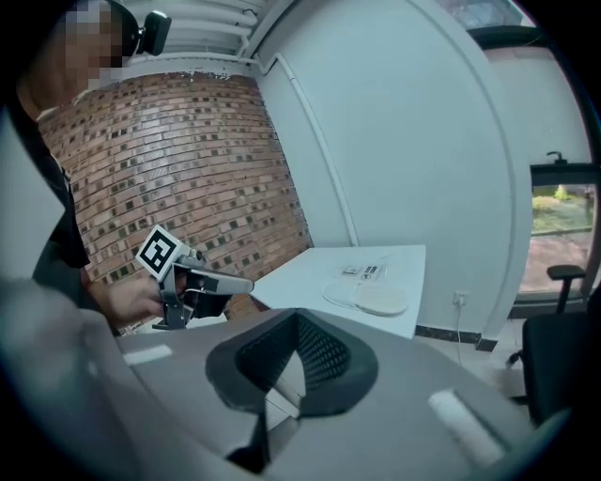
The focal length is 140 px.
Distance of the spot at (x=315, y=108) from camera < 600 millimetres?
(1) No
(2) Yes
(1)

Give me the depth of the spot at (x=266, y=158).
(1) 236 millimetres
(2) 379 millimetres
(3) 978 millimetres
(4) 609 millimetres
(3)

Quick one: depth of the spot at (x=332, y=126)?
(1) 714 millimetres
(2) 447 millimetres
(1)

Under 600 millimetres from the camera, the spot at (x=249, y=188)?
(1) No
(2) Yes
(1)

